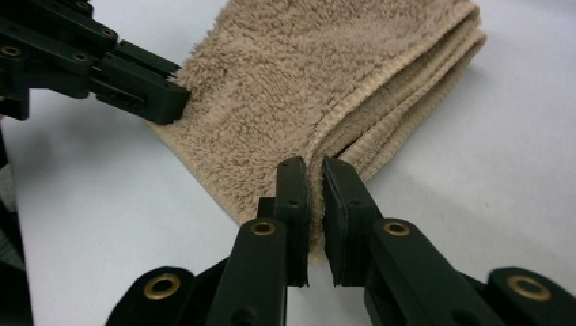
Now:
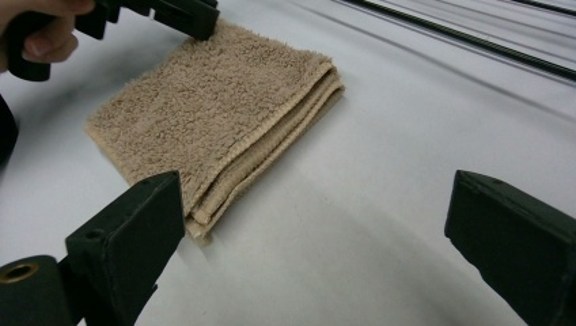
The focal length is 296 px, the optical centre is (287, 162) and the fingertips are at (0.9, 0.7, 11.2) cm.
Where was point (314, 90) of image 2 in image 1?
[442, 44]
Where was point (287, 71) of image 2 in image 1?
[395, 22]
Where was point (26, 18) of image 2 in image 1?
out of view
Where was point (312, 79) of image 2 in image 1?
[441, 26]
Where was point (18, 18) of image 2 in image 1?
out of view
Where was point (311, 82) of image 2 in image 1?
[441, 29]
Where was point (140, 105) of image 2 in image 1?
[209, 91]
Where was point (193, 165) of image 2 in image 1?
[283, 158]
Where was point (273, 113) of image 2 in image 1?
[381, 68]
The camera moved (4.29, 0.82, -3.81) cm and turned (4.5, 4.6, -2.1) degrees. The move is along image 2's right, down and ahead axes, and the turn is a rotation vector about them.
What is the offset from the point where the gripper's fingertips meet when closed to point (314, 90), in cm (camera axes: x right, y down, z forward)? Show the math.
Match in image 1: (442, 44)
Lens distortion: small
Without the rotation = (442, 44) rotated by (-4.5, -4.6, 2.1) degrees = (413, 79)
Disparity in x = 413 - 314 = 99 px
Pixels from centre = 413 - 287 = 126 px
Depth = (focal length * move right - pixels from centre * move ahead) / disparity = (296 * 4.29 - 126 * (-3.81)) / 99 = (1269.84 - (-480.06)) / 99 = 1749.9 / 99 = 17.7 cm
Right of the camera = (x - centre x) * depth / focal length = (314 - 287) * 17.7 / 296 = 1.6 cm
Down from the camera = (y - centre y) * depth / focal length = (90 - 162) * 17.7 / 296 = -4.3 cm
From the fingertips = (right, down, depth) - fingertips = (1.6, -4.3, 17.7) - (0.9, 0.7, 11.2) = (0.7, -5.0, 6.5) cm
Between the fingers? no
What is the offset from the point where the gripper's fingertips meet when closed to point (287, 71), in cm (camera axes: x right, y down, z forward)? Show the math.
Match in image 1: (395, 22)
Lens distortion: small
Without the rotation = (395, 22) rotated by (-4.5, -4.6, 2.1) degrees = (370, 56)
Disparity in x = 370 - 287 = 83 px
Pixels from centre = 370 - 287 = 83 px
Depth = (focal length * move right - pixels from centre * move ahead) / disparity = (296 * 4.29 - 83 * (-3.81)) / 83 = (1269.84 - (-316.23)) / 83 = 1586.07 / 83 = 19.1 cm
Right of the camera = (x - centre x) * depth / focal length = (287 - 287) * 19.1 / 296 = 0.0 cm
Down from the camera = (y - centre y) * depth / focal length = (71 - 162) * 19.1 / 296 = -5.9 cm
From the fingertips = (right, down, depth) - fingertips = (0.0, -5.9, 19.1) - (0.9, 0.7, 11.2) = (-0.9, -6.6, 7.9) cm
Between the fingers? no
